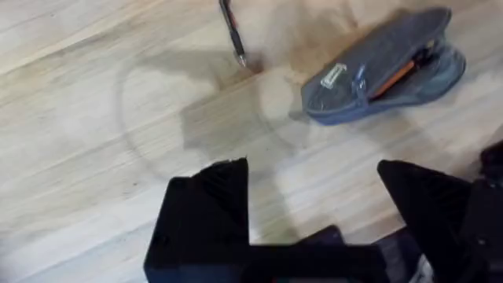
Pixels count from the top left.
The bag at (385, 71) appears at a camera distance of 38.1 cm.
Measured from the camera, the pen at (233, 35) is 41.1 cm away.
